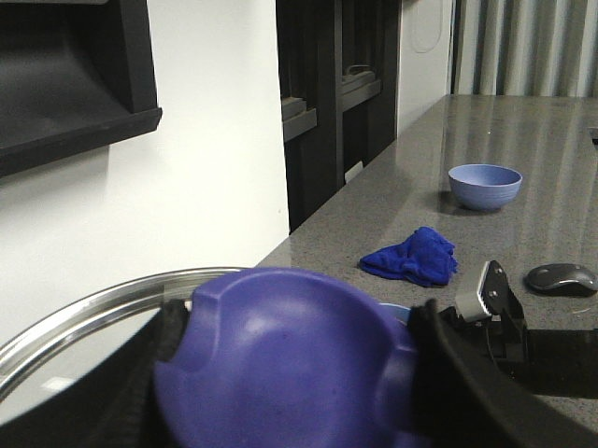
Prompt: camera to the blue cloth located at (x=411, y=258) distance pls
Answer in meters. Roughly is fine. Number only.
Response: 0.77

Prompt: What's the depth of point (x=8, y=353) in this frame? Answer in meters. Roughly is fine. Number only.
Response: 0.15

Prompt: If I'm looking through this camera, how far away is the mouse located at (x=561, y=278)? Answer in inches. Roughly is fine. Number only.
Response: 27

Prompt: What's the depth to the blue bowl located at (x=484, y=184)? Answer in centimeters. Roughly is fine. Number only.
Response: 103

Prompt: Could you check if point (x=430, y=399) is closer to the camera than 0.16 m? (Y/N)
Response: Y

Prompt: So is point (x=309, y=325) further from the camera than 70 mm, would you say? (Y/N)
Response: Y

